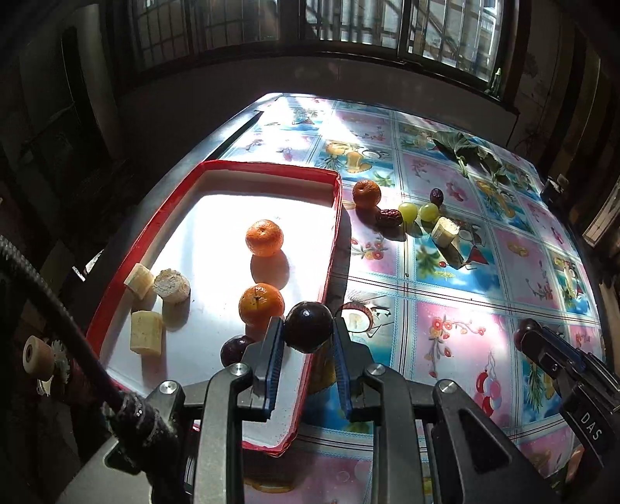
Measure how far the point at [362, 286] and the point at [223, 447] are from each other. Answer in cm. Roughly 19.5cm.
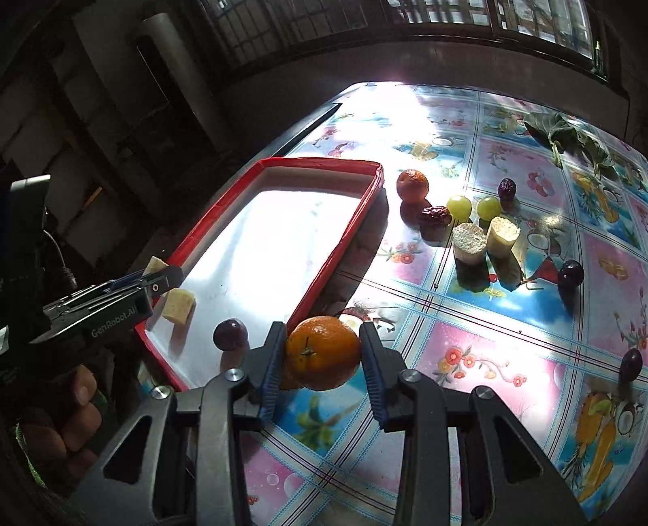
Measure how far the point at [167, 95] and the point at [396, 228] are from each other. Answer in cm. Roughly 190.2cm.
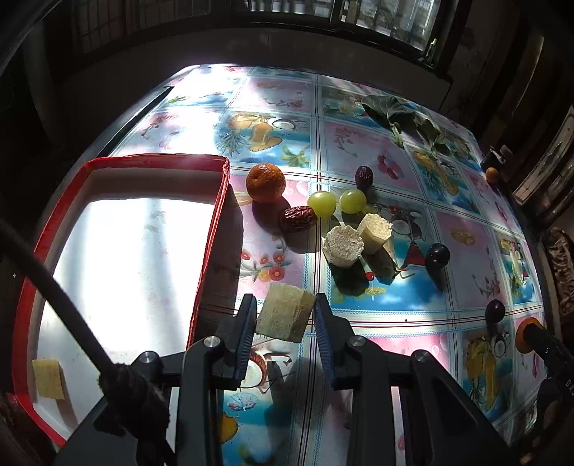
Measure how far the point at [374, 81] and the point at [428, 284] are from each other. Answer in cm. Roughly 125.6cm.
